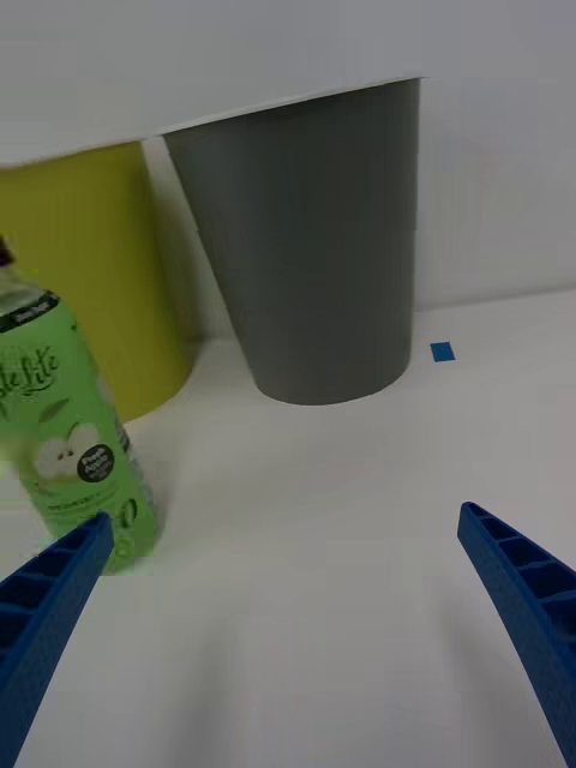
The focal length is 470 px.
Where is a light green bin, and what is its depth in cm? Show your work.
Position in the image: (88, 275)
Opposite edges: (61, 157), (137, 416)
Size in pixels = √((137 - 61)² + (416 - 157)²) = 270 px
True size ≈ 22.7 cm
Depth = focal length · true size / size in pixels = 470 · 22.7 / 270 = 39.5 cm
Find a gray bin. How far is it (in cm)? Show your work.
Position in the image: (309, 240)
Opposite edges: (289, 102), (355, 399)
Size in pixels = √((355 - 289)² + (399 - 102)²) = 304 px
True size ≈ 23.0 cm
Depth = focal length · true size / size in pixels = 470 · 23.0 / 304 = 35.6 cm
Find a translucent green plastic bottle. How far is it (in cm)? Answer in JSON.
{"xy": [78, 438], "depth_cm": 24.4}
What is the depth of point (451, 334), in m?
0.48
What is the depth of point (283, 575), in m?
0.27
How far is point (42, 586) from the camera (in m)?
0.11
